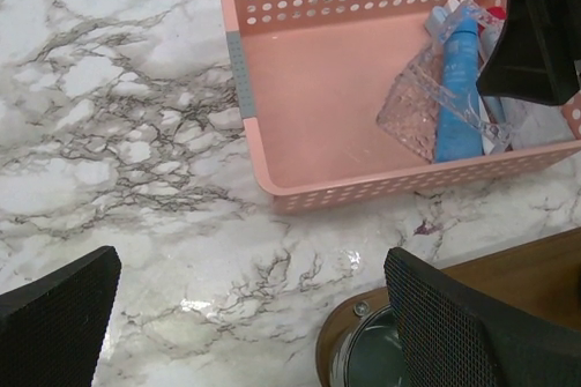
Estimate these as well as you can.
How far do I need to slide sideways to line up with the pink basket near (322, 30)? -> 60 mm right
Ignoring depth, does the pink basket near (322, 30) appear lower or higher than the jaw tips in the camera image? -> higher
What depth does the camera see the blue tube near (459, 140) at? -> 398 mm
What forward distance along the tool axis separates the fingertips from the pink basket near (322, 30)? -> 351 mm
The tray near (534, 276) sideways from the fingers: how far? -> 222 mm right
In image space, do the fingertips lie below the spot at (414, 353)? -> no
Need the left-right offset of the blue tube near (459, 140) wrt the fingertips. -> 172 mm right
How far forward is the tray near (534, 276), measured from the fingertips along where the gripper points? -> 107 mm
